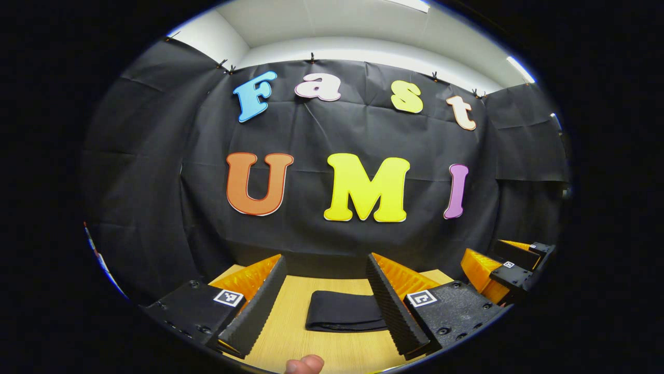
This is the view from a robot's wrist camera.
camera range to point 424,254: 63.8 cm.
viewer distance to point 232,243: 63.4 cm.
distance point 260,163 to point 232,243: 43.6 cm.
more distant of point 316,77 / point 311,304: Point 316,77.
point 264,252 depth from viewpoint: 63.4 cm.
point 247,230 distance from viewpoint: 63.3 cm.
